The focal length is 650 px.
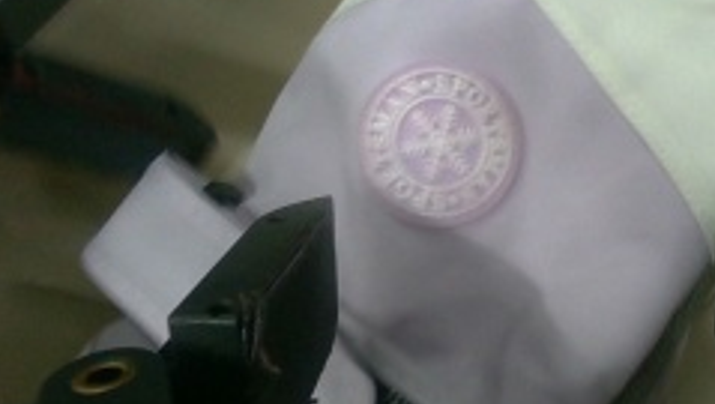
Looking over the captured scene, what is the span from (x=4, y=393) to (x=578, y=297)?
0.484 feet

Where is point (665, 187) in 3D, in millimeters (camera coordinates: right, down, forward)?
(52, -3, 104)

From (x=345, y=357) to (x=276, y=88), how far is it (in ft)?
0.404

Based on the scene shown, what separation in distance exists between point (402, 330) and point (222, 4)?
0.117 meters

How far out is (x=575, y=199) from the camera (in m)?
0.113

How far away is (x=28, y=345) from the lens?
191 mm

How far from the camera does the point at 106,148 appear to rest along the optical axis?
15.3 centimetres

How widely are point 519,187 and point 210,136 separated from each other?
0.247ft

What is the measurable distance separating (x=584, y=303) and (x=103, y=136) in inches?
4.20

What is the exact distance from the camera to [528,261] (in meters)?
0.115

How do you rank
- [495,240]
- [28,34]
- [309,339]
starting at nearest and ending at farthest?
[309,339]
[495,240]
[28,34]

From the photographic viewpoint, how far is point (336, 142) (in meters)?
0.127

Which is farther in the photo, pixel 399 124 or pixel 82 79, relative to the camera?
pixel 82 79

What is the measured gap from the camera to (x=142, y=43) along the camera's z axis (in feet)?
0.610

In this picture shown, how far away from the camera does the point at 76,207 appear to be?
197 millimetres

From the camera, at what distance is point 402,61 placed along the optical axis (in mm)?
122

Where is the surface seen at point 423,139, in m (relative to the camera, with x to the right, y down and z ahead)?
(0.012, -0.011, 0.118)

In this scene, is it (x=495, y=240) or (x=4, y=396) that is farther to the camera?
(x=4, y=396)

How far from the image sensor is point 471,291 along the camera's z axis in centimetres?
11.6

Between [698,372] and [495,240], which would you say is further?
[698,372]

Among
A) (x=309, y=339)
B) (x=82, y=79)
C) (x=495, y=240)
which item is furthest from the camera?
(x=82, y=79)

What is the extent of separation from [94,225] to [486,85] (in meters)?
0.132

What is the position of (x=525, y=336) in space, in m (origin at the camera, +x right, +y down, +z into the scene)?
(0.029, 0.023, 0.110)
